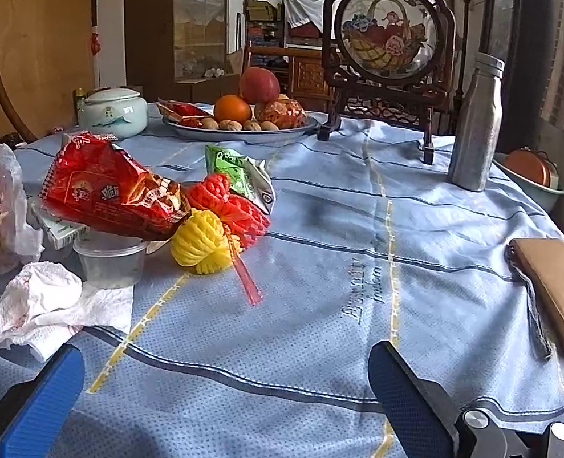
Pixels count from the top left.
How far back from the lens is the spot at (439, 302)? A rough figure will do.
25 cm, roughly.
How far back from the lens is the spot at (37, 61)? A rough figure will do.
170 cm, roughly.
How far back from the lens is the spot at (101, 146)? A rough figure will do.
20 cm, roughly.
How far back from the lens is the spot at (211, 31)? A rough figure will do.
286 cm, roughly.
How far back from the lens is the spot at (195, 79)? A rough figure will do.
257 cm, roughly.
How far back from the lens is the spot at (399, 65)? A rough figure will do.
60 cm, roughly.
